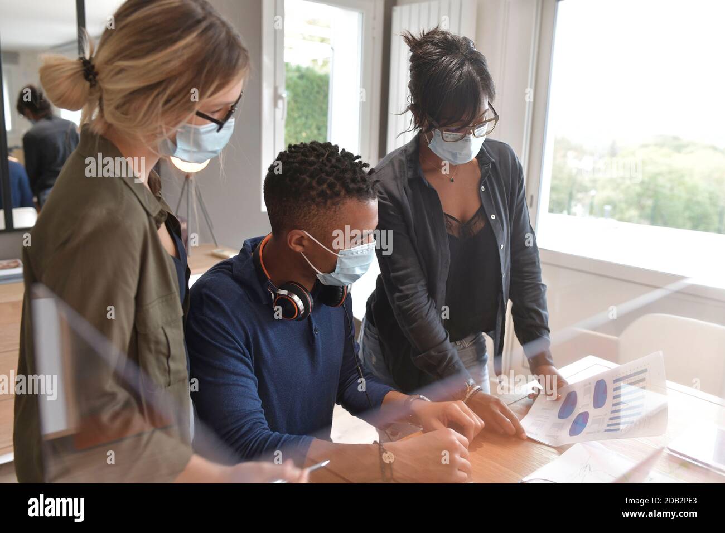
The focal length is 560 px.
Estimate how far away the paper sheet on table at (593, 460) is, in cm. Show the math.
Opposite edges: (522, 479), (648, 478)
True size: about 23.7 cm
Size in pixels = sqrt((648 - 522)^2 + (479 - 478)^2) = 126 px
Distance from the camera = focal length * true size / size in pixels = 560 * 23.7 / 126 = 105.3 cm
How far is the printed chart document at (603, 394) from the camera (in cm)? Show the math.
Opposite edges: (521, 421), (667, 405)
True size: about 32.1 cm
Size in pixels = sqrt((667 - 521)^2 + (421 - 405)^2) = 147 px
Distance from the camera = focal length * true size / size in pixels = 560 * 32.1 / 147 = 122.3 cm
